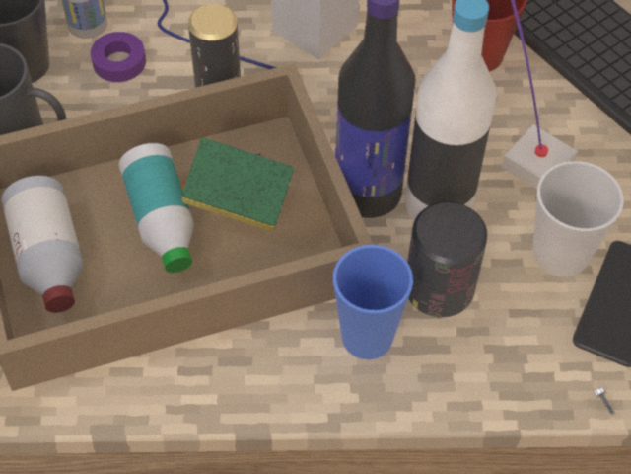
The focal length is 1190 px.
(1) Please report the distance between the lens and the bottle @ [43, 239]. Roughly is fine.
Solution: 1.2m
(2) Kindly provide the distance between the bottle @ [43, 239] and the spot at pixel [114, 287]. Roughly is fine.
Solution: 0.1m
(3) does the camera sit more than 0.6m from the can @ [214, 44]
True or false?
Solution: True
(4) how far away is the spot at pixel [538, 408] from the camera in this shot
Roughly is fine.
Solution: 1.2m
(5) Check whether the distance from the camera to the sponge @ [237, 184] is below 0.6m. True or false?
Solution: False
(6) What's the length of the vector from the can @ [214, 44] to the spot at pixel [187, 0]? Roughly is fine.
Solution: 0.2m
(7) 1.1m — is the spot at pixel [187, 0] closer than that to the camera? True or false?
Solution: False
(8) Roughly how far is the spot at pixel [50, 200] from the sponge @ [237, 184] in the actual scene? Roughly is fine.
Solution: 0.2m
